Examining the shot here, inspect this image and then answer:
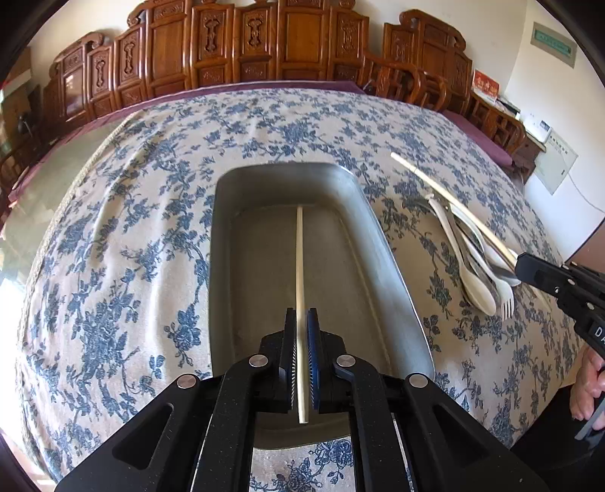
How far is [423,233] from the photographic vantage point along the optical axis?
0.797ft

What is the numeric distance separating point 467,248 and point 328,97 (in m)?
0.488

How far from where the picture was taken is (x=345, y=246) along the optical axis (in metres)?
0.218

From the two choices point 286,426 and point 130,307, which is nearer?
point 286,426

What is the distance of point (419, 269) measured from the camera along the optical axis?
0.704 ft

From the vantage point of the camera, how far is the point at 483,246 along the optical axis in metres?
0.230

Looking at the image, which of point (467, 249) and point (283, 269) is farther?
point (467, 249)

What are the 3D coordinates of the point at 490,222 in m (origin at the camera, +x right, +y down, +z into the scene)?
(0.299, -0.055, 0.277)

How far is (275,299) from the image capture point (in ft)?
0.603

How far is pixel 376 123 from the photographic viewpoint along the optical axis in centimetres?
41.5

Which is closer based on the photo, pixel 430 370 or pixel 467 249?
pixel 430 370

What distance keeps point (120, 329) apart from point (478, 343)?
33.7 centimetres

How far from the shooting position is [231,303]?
6.89 inches

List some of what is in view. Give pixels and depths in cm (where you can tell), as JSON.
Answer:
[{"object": "pale slender wooden chopstick", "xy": [300, 273]}, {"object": "long grey metal tray", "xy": [382, 246], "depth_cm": 16.1}]

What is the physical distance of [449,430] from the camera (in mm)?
46

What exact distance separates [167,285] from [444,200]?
32.9 centimetres

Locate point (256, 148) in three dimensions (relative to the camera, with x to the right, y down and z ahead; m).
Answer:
(-0.067, -0.158, 0.306)

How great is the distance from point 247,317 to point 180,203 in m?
0.159
